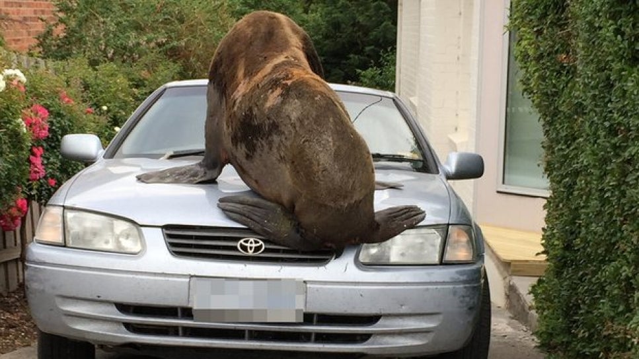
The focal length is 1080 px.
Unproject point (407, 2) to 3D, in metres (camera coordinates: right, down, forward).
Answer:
(1.60, -3.22, 19.58)

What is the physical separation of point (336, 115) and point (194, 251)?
87 cm

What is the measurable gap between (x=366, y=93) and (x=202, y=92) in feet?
3.29

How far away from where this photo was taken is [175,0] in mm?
15633

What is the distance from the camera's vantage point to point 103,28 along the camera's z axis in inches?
536

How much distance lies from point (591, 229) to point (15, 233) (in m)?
4.41

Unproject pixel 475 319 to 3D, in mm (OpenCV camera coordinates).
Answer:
(703, 633, 4855)

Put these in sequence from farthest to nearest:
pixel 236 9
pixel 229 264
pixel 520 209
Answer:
pixel 236 9
pixel 520 209
pixel 229 264

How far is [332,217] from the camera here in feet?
15.2

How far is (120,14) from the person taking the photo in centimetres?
1394

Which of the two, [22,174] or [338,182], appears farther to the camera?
[22,174]

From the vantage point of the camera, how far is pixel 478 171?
6.04m

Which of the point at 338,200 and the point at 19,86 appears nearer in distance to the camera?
the point at 338,200

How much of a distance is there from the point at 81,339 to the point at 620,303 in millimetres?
2311

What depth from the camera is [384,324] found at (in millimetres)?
4656

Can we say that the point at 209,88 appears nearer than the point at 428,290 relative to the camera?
No

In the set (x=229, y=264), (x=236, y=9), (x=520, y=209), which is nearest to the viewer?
(x=229, y=264)

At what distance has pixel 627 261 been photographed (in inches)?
173

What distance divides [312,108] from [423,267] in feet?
2.84

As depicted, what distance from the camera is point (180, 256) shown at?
15.3 feet

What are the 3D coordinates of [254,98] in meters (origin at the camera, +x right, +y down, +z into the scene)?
(-0.31, -0.38, 5.10)

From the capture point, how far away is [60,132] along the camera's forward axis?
7801 millimetres

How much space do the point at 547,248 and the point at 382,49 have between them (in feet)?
69.4
